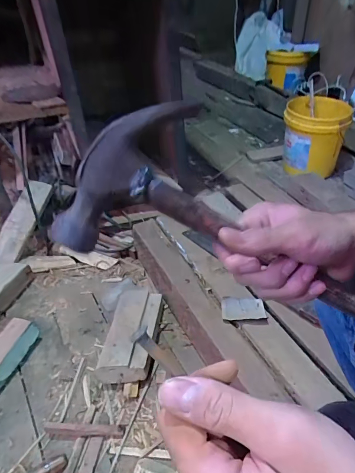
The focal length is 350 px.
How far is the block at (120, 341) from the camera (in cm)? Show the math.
Endpoints: (145, 288), (117, 384)
Actual size ≈ 24.2 cm
Apparent size = √((145 − 117)² + (384 − 288)²) = 100 px
Depth = focal length × actual size ÷ apparent size = 350 × 24.2 ÷ 100 = 84.7 cm
